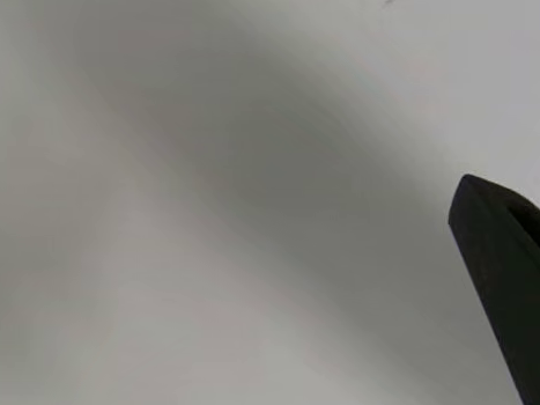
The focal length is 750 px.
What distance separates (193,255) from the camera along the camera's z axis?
26.5 cm

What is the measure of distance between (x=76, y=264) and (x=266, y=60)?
4.16 inches

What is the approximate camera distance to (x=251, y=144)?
0.28 meters

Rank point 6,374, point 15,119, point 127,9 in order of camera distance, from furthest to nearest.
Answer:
1. point 127,9
2. point 15,119
3. point 6,374

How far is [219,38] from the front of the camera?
0.29 m

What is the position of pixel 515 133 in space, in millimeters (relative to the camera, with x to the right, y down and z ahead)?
(89, -25, 303)

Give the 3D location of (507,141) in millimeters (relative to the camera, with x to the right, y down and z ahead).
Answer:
(86, -22, 301)

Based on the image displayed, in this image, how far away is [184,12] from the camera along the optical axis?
289mm

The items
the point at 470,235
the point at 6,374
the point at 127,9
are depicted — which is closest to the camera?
the point at 470,235

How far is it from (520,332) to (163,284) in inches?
6.49

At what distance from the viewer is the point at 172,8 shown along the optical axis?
288 mm

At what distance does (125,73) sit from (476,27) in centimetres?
13.8

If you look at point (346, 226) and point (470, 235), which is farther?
point (346, 226)

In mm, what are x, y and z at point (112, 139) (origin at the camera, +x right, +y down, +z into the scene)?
(-58, -23, 270)

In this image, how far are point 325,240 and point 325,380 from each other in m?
0.05

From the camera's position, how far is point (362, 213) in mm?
282

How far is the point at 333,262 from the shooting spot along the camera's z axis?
27.5cm

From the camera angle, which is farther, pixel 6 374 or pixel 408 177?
pixel 408 177

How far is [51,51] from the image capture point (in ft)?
0.90

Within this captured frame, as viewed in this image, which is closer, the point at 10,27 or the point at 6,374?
the point at 6,374

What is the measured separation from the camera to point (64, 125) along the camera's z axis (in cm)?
26.7

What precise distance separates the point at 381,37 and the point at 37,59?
0.433 ft

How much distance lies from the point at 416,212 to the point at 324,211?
3.4 centimetres
